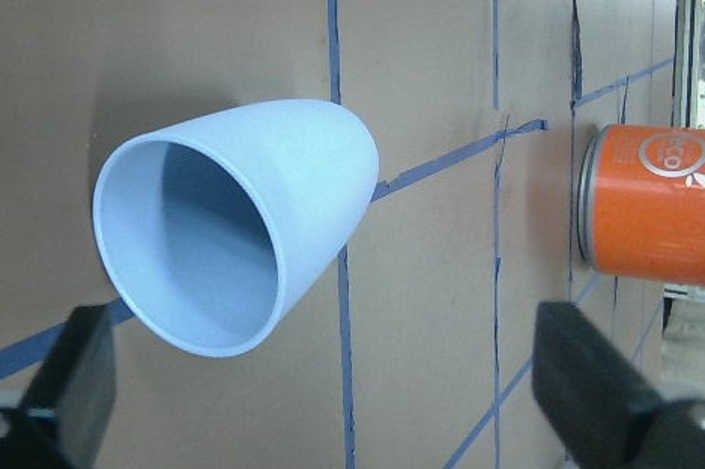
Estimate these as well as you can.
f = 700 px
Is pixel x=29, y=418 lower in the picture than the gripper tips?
yes
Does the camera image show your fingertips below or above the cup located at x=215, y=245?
below
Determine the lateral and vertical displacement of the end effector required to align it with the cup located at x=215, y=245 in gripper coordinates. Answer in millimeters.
left 37 mm, down 28 mm
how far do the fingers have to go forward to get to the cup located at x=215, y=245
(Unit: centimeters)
around 11.7 cm
